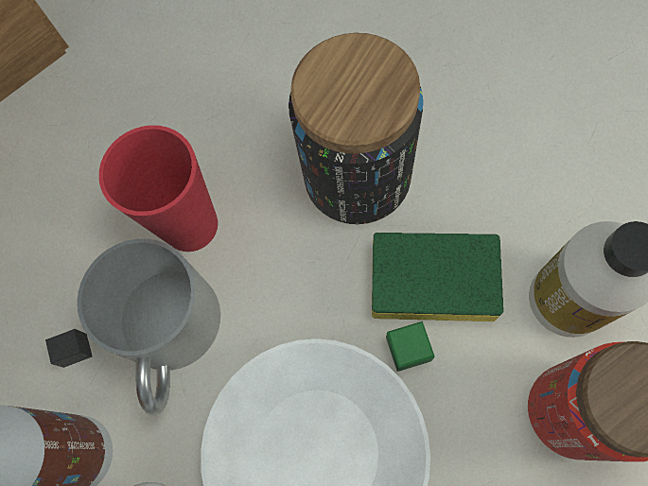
How far is the sponge at 437,276 away from the jar at 615,404?
a. 69.2 centimeters b. 15.6 centimeters c. 25.7 centimeters d. 42.1 centimeters
b
Check whether the distance from the camera to the jar at 615,404 exceeds 20 centimeters.
a. Yes b. No
a
the depth at the sponge at 437,276?
a. 204.5 centimeters b. 45.9 centimeters c. 96.8 centimeters d. 431.9 centimeters
b
What's the distance to the spot at pixel 551,369 from the camera position?
a. 43.0 centimeters b. 26.5 centimeters
a
